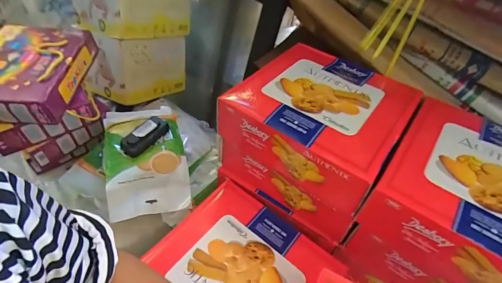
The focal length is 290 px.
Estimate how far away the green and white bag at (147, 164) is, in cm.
64.0
